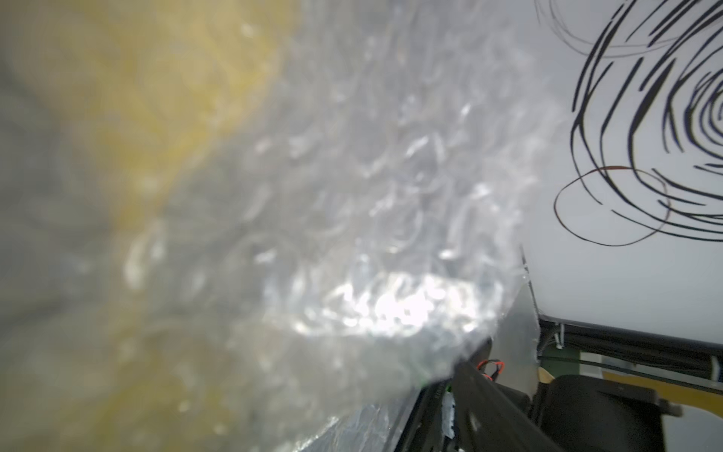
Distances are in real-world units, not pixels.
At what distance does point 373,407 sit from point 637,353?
0.539 meters

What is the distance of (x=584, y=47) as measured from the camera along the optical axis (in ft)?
0.901

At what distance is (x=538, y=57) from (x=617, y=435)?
349 millimetres

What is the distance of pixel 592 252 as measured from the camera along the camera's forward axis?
0.394 meters

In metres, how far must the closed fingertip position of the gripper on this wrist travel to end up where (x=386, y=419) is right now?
0.135

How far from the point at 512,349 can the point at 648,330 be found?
0.826ft

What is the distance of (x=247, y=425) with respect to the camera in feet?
0.268

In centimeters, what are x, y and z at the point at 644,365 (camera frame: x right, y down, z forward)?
(48.8, 22.1, 42.9)

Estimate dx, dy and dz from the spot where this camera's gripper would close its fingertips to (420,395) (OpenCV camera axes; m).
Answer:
(0.056, 0.092, 0.133)

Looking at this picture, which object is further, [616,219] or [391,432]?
[616,219]

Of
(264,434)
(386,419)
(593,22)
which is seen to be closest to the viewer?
(264,434)

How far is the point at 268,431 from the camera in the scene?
0.125 metres

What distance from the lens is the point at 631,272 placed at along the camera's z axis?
38.3 cm

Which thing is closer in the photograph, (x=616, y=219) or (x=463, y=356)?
(x=463, y=356)

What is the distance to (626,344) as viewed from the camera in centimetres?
44.8

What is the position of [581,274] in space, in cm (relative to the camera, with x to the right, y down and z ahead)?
(37.5, 7.4, 42.5)

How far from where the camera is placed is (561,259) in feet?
1.406

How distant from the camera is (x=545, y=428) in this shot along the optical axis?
0.199 metres

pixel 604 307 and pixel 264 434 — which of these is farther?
pixel 604 307

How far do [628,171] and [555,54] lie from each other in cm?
16.5

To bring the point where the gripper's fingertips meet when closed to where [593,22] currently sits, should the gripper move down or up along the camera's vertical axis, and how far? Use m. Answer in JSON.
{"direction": "up", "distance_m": 0.250}

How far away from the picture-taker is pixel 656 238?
0.340 metres

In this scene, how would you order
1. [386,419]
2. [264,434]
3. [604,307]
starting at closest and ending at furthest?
[264,434], [386,419], [604,307]

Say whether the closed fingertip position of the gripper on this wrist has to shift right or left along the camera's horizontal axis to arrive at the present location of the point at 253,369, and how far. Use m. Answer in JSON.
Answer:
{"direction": "left", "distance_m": 0.047}

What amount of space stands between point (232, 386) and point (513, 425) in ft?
0.341

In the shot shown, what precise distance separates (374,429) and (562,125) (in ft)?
1.266

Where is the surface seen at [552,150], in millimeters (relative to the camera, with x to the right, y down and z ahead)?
(262, -98, 342)
